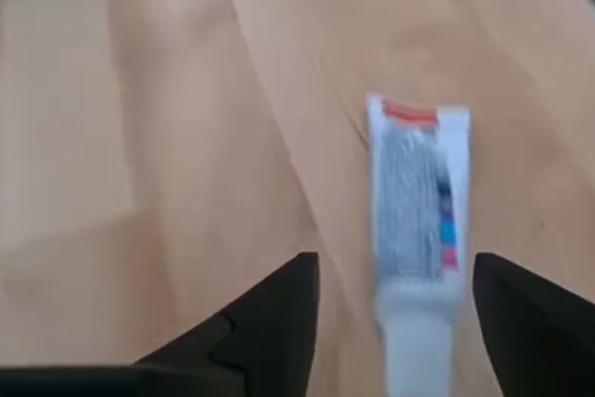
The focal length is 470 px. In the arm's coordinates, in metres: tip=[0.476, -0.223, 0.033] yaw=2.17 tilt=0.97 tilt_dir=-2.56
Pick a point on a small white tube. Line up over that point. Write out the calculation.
Small white tube: pixel (414, 244)
Spot straight below the gripper: (391, 320)
Gap right in the picture ~ 0.008 m
Gap up in the picture ~ 0.020 m
Picture right, in the arm's axes = (cos(yaw), sin(yaw)) = (cos(2.17), sin(2.17)) = (-0.564, 0.826)
Picture up, in the arm's axes = (-sin(yaw), cos(yaw)) = (-0.826, -0.564)
Move = gap right * picture right + gap up * picture up = 0.008 * (-0.564, 0.826) + 0.020 * (-0.826, -0.564) = (-0.021, -0.005) m
Target = tip + move = (0.476, -0.223) + (-0.021, -0.005) = (0.455, -0.228) m
Length of the move = sqrt((-0.021)**2 + (-0.005)**2) = 0.022 m
Lined up already (within 0.02 m)? 0.022 >= 0.02, so no
